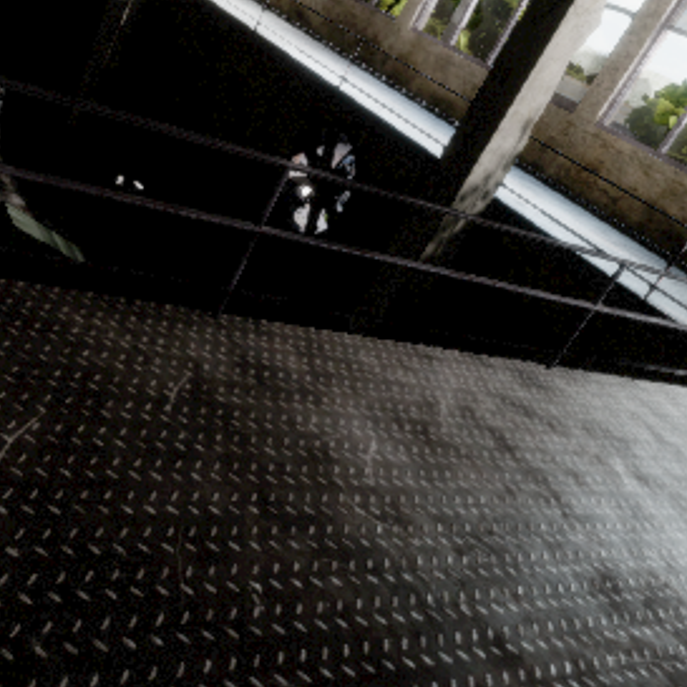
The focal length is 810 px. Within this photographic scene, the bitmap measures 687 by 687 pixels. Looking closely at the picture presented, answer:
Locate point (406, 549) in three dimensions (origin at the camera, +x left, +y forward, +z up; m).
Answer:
(-0.16, 2.43, -0.60)

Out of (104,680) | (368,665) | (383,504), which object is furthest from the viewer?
(383,504)

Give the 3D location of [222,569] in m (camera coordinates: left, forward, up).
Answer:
(0.31, 1.95, -0.55)

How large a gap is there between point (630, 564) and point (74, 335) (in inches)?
81.8

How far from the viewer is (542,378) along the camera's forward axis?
4.37 metres

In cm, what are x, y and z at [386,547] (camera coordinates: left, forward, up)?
(-10, 239, -58)

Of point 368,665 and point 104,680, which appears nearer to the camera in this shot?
point 104,680

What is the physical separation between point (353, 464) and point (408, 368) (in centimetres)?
100

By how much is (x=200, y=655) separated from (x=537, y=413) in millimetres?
2510

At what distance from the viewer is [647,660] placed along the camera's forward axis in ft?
8.51

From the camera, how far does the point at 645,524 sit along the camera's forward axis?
3.43 metres

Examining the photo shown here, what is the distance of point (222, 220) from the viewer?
283 centimetres

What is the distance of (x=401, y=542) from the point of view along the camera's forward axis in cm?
245

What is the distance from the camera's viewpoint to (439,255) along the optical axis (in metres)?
8.76

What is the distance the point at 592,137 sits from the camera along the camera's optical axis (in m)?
11.0

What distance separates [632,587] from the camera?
2.94 m

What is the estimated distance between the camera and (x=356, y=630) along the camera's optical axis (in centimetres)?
202

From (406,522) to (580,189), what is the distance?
922 centimetres

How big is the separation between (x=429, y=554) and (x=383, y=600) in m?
0.33

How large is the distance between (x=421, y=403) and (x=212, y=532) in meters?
1.49

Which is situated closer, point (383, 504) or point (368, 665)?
point (368, 665)

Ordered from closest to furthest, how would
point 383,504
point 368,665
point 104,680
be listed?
point 104,680, point 368,665, point 383,504
